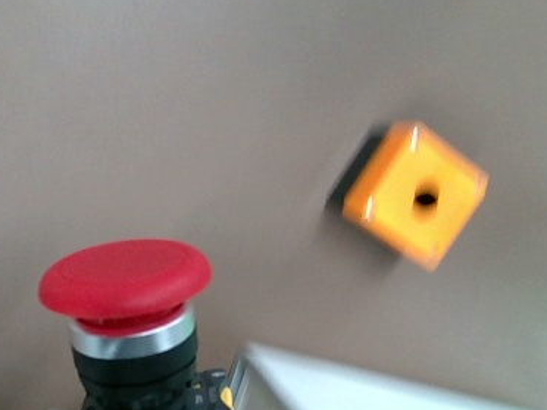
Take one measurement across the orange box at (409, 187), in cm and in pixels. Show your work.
Real size ≈ 9.9 cm
Opposite edges: (359, 154), (465, 225)
Size in pixels = sqrt((465 - 359)^2 + (225 - 154)^2) = 128 px
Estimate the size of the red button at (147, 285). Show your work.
Real size ≈ 3.9 cm
Opposite edges: (40, 296), (209, 279)
Size in pixels = sqrt((209 - 40)^2 + (296 - 279)^2) = 170 px
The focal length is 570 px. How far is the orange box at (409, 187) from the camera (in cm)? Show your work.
Depth = focal length * real size / size in pixels = 570 * 9.9 / 128 = 44.1 cm
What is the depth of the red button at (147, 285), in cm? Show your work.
Depth = focal length * real size / size in pixels = 570 * 3.9 / 170 = 13.1 cm
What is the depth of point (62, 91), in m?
0.403
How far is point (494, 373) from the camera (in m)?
0.546
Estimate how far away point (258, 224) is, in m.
0.457
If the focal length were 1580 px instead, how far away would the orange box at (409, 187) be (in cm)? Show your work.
Depth = focal length * real size / size in pixels = 1580 * 9.9 / 128 = 122.2 cm
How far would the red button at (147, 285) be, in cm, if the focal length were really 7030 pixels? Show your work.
Depth = focal length * real size / size in pixels = 7030 * 3.9 / 170 = 161.3 cm
